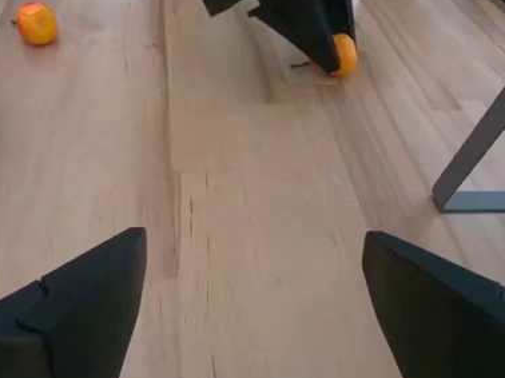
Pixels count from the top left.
Q: What's the horizontal offset of the small round yellow-orange fruit seen at (x=344, y=43) from the tool tip in this view? Round it. Answer in a sentence.
A: It comes to 8 centimetres right.
Q: gripper pushed 10 centimetres where it points... still short of the small round yellow-orange fruit seen at (x=344, y=43)? (yes/no)
A: yes
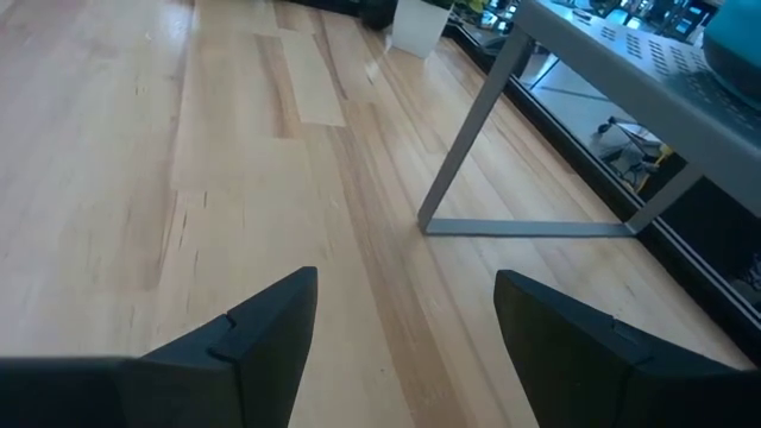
Q: What's the horizontal offset of the small grey metal stand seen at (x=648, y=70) from the tool tip in this view? Round it. Answer in a sentence.
A: It comes to 8 centimetres right.
Q: gripper pushed 2 centimetres where it points... still short of the small grey metal stand? (yes/no)
A: yes
